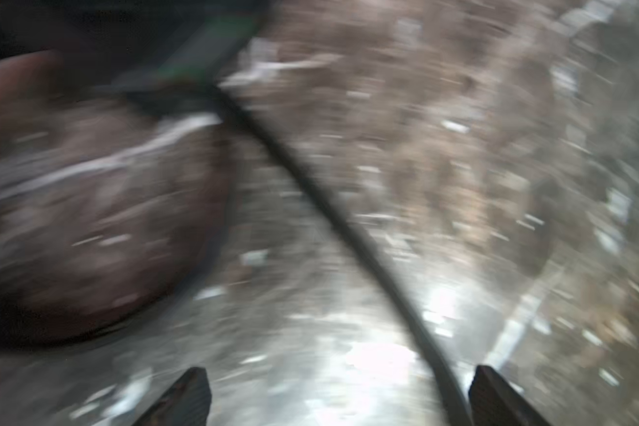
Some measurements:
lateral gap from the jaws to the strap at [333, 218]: left: 0.003 m
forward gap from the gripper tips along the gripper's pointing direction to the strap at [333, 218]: 0.108 m
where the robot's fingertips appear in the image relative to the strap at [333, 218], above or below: below
